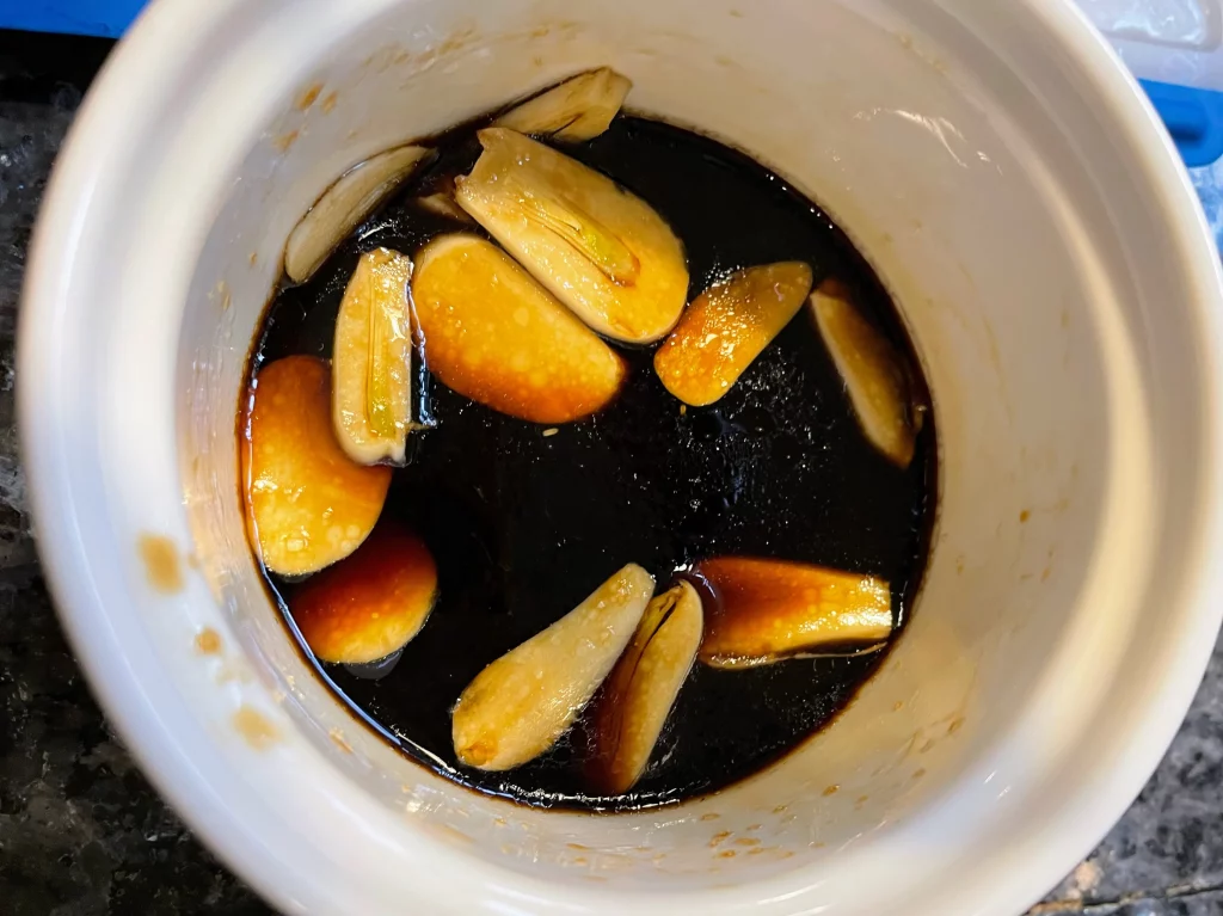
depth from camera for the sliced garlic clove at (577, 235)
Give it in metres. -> 0.146 metres
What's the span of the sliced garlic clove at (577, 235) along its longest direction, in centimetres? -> 2.7 centimetres
